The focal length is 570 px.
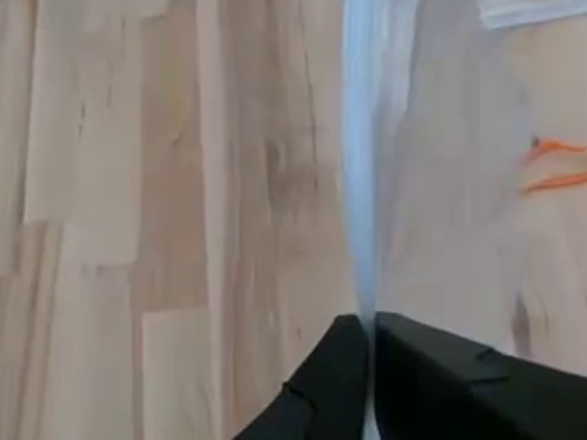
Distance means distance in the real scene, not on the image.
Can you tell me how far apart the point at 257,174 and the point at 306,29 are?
116 mm

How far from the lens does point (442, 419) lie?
2.70 inches

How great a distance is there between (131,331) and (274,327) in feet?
0.30

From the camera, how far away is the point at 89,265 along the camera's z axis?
0.38m

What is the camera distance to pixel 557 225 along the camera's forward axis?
0.34 m

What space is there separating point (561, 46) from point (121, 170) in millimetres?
309

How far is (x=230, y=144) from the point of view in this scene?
395 millimetres

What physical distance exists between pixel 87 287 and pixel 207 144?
125mm

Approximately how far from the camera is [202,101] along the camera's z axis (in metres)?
0.41

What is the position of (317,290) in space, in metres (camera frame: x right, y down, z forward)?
(0.015, 0.044, 0.351)

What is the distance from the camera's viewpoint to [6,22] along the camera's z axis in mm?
466

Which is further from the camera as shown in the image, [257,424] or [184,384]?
[184,384]

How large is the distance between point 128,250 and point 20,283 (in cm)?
7.8

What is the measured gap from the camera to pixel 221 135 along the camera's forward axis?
0.40 metres

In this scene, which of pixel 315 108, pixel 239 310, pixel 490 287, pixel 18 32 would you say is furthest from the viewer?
pixel 18 32

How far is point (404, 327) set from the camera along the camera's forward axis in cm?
9.5

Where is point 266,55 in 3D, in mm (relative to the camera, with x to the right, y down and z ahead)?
(-19, -117, 414)

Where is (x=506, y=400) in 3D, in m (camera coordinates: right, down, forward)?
(0.023, 0.020, 0.061)

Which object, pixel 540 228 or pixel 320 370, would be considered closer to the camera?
pixel 320 370

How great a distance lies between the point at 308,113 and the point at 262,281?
12.0 cm

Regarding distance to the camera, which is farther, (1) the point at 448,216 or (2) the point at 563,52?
(2) the point at 563,52

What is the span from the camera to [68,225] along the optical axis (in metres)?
0.40

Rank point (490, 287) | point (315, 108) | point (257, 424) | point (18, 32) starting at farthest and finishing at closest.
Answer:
1. point (18, 32)
2. point (315, 108)
3. point (490, 287)
4. point (257, 424)
